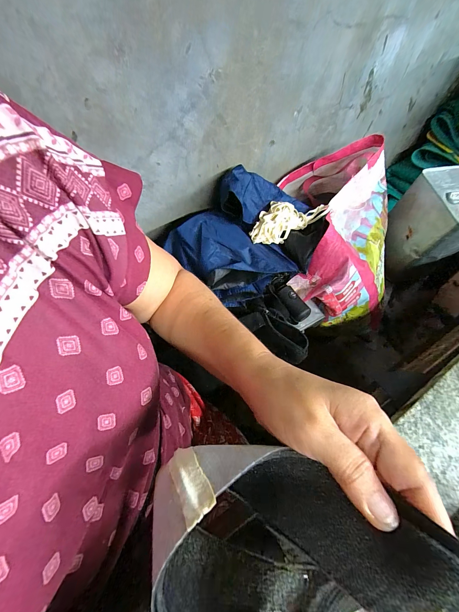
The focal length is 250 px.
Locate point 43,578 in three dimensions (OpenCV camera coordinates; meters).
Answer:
(-0.123, 0.181, 0.176)

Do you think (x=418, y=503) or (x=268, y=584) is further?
(x=268, y=584)

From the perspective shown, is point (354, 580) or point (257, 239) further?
point (257, 239)

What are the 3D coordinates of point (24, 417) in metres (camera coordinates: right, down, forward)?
(-0.120, 0.065, 0.152)

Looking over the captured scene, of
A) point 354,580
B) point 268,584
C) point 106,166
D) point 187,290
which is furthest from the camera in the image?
point 187,290

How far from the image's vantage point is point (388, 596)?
4.57 inches

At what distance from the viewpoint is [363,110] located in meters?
0.510

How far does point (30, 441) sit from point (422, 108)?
96.7cm

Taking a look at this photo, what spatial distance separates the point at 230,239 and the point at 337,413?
0.344m

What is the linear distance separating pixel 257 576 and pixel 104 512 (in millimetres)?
155

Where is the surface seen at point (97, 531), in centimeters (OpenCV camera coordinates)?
(-12.1, 20.7, 24.1)

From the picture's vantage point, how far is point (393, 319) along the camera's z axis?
111.5 cm

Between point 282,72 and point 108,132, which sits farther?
point 282,72

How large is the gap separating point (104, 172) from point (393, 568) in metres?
0.302

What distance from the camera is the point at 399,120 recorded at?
60.7cm

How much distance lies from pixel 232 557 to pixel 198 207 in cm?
50.5

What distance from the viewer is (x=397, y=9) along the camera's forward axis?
0.374 m

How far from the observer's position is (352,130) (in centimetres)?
53.8

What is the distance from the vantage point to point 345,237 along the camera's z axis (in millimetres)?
456

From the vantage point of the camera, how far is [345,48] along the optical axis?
1.253 ft

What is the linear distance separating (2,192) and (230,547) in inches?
10.25

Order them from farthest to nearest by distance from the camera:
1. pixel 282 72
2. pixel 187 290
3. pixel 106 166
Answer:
pixel 282 72
pixel 187 290
pixel 106 166

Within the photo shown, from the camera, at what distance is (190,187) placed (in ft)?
1.521
